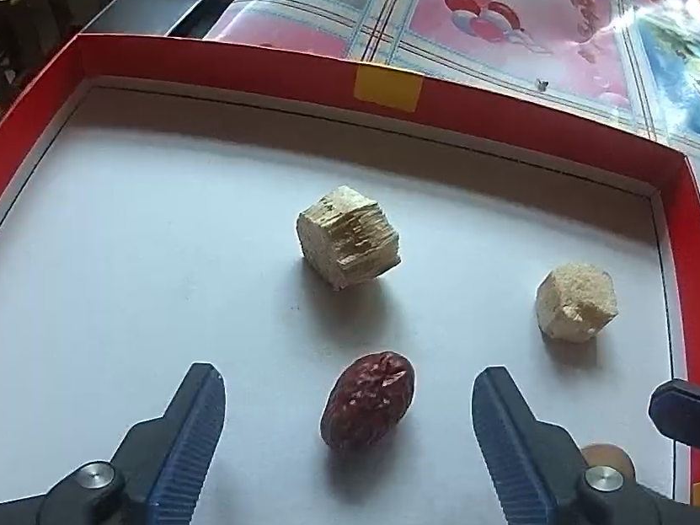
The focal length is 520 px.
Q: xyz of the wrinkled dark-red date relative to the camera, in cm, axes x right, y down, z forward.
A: (0.5, 3.8, 12.9)
